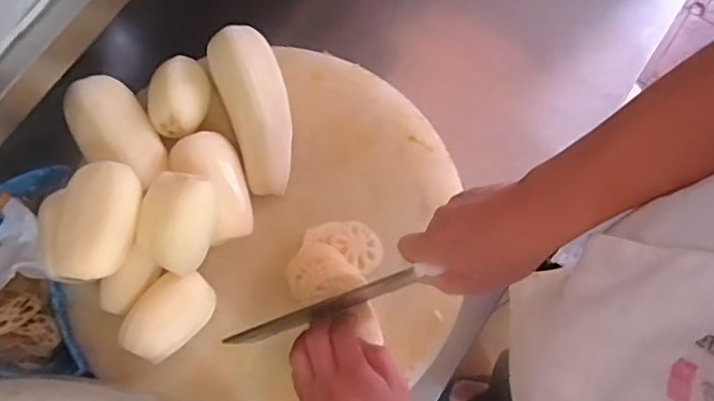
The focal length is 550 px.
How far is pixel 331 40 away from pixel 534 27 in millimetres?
300

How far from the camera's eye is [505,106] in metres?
0.76

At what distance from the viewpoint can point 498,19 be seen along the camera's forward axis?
2.636 feet

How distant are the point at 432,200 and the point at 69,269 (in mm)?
394

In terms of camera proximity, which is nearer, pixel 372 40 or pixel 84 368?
pixel 84 368

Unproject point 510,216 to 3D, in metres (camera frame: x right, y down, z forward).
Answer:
(0.120, 0.013, 0.427)

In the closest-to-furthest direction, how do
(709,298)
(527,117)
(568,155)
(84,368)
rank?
(709,298) < (568,155) < (84,368) < (527,117)

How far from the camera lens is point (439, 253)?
0.46 m

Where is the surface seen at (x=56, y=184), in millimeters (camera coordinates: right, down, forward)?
(-349, -19, 640)

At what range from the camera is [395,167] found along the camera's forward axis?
66.2cm

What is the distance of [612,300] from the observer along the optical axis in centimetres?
36.6

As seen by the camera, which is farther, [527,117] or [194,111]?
[527,117]

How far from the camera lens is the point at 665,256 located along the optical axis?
0.34m

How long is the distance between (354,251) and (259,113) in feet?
0.62

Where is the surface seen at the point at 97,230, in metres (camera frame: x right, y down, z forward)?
(-0.253, 0.029, 0.537)

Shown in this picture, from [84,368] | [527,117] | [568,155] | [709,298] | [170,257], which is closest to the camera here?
[709,298]

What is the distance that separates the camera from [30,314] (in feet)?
2.08

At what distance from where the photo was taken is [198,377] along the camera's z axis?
590 mm

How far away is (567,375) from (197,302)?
1.207ft

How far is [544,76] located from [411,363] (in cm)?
44.8

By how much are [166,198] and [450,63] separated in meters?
0.44

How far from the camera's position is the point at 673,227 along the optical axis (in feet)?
1.13

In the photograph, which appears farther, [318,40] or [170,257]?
[318,40]
